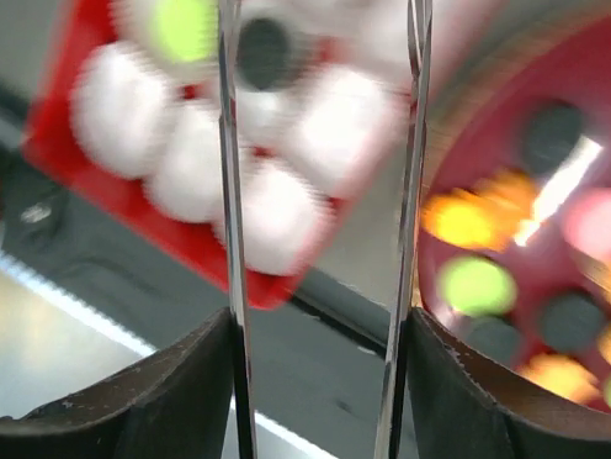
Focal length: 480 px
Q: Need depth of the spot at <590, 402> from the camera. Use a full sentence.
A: Looking through the camera, the spot at <590, 402> is about 344 mm away.
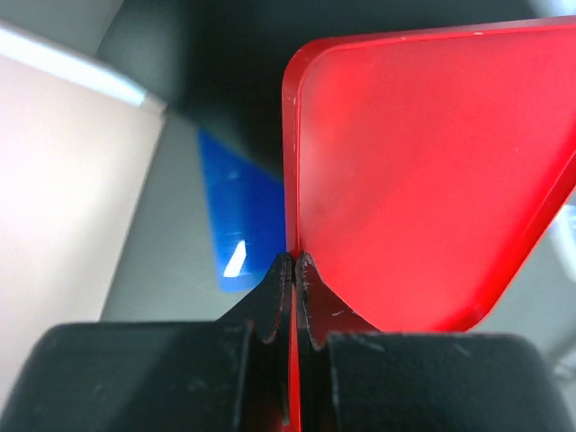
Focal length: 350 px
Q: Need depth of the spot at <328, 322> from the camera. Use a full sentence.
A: Looking through the camera, the spot at <328, 322> is about 78 mm away.
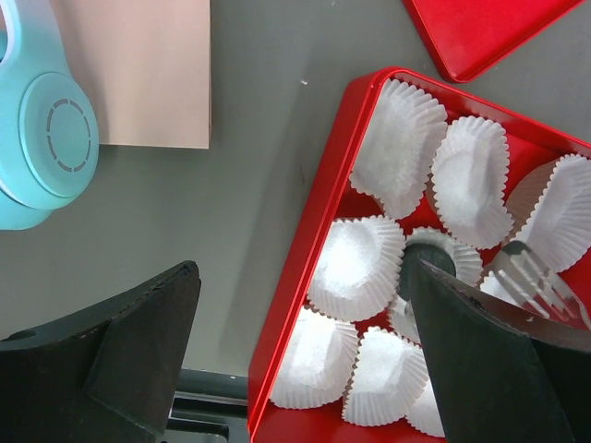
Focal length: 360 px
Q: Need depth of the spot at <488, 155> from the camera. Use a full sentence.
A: Looking through the camera, the spot at <488, 155> is about 245 mm away.
